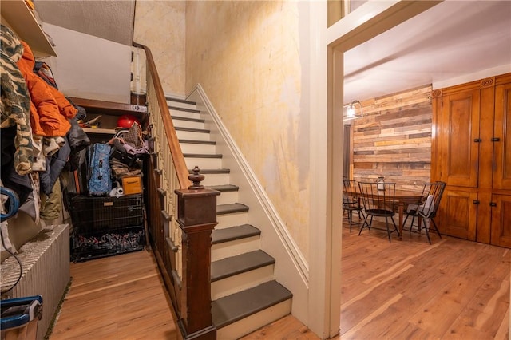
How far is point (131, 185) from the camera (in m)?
2.945
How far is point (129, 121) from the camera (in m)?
3.283
